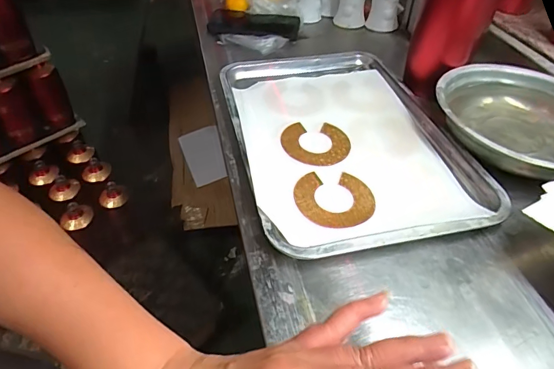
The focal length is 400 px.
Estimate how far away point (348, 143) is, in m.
0.496
